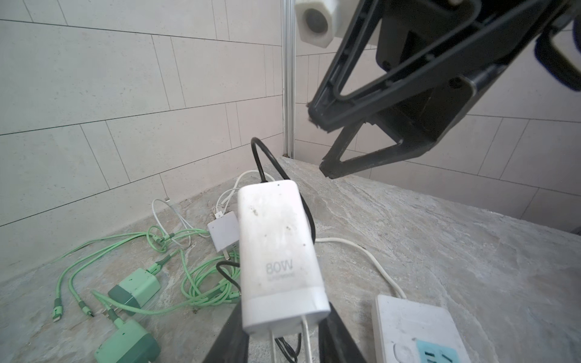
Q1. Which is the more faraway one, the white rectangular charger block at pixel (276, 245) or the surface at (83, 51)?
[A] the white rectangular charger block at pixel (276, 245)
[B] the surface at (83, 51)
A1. B

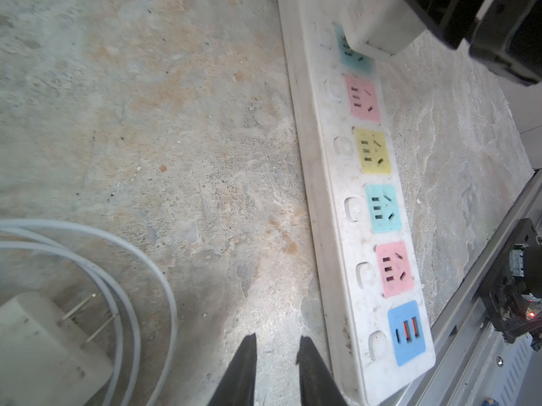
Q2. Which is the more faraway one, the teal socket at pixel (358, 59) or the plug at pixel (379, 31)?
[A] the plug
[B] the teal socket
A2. B

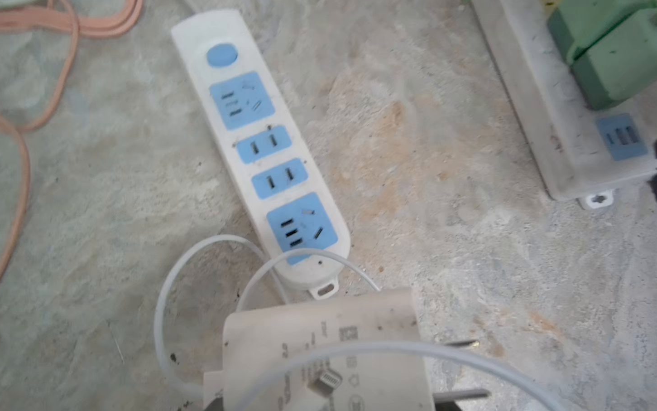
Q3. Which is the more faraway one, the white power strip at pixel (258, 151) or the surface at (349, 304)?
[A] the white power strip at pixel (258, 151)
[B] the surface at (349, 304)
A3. A

